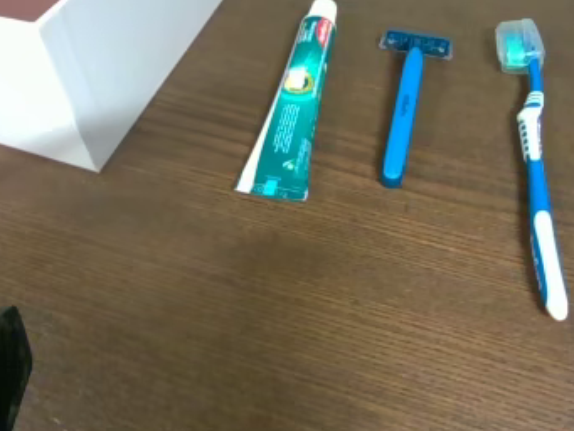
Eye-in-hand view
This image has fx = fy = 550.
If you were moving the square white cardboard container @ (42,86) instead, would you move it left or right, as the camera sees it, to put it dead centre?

Right

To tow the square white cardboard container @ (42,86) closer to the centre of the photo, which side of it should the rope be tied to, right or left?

Right

